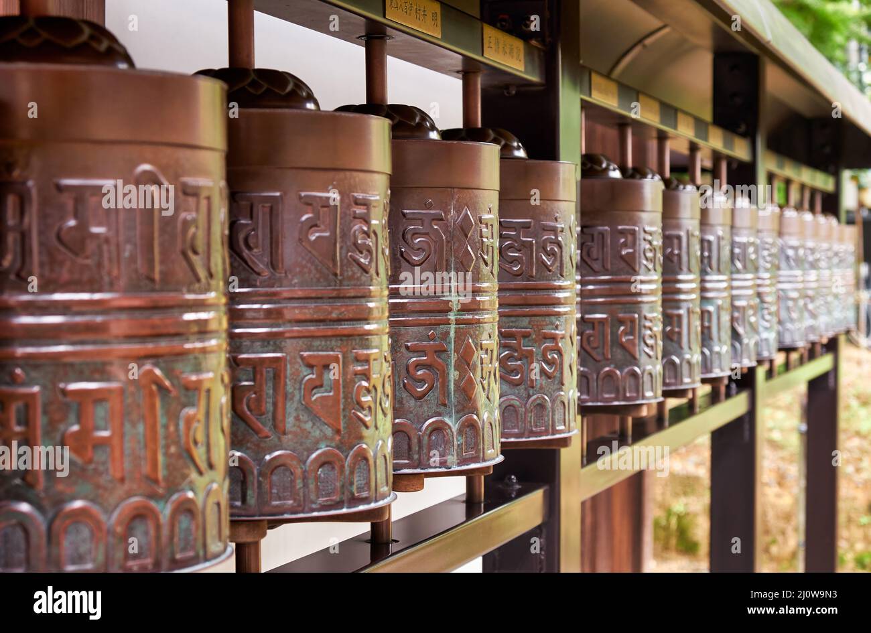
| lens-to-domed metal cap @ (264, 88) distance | 5.4 feet. |
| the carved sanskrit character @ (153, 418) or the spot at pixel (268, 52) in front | The carved sanskrit character @ (153, 418). |
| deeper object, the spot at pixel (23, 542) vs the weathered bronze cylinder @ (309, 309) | The weathered bronze cylinder @ (309, 309). |
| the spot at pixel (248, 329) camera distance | 5.3 feet. |
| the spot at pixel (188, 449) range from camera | 4.8 feet. |
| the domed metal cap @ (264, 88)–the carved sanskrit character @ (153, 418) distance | 1.2 feet. |
